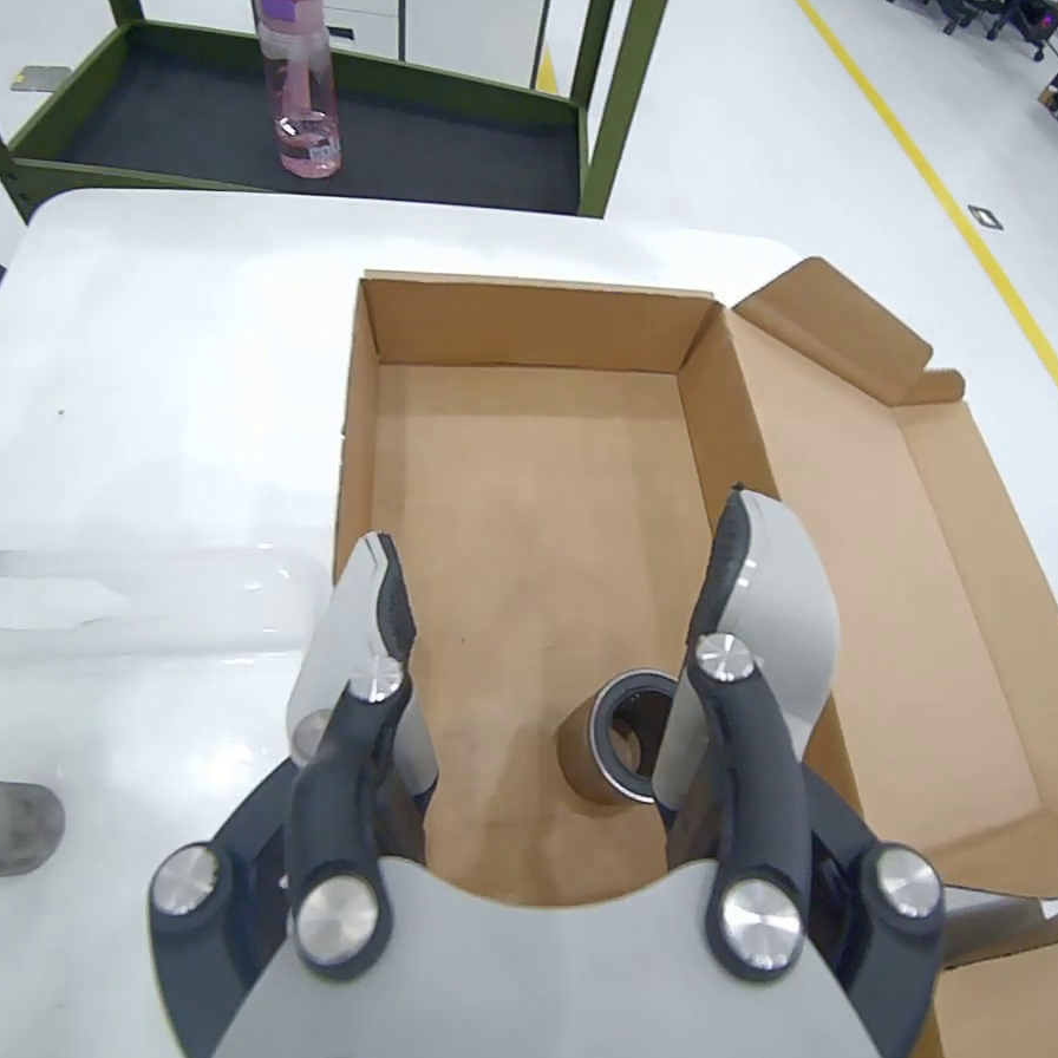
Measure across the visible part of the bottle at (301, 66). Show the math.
Actual span: about 7.6 cm
Opposite edges: (265, 72), (331, 62)
Span in the image = sqrt((331 - 265)^2 + (72 - 62)^2) = 67 px
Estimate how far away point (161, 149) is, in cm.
68.4
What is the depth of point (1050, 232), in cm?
201.6
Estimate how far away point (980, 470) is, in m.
0.43
